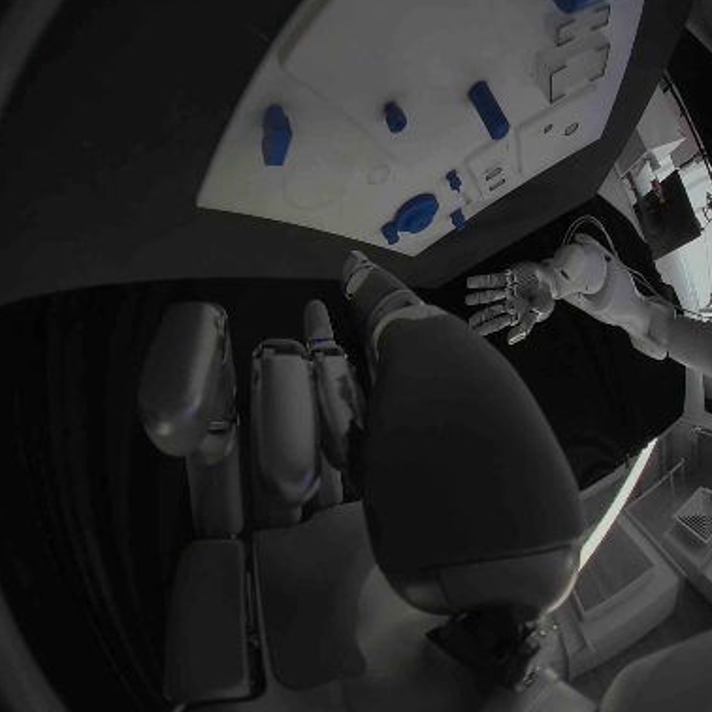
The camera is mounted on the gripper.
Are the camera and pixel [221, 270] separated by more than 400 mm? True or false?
false
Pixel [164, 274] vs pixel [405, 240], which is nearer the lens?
pixel [164, 274]
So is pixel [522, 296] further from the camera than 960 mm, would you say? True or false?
false
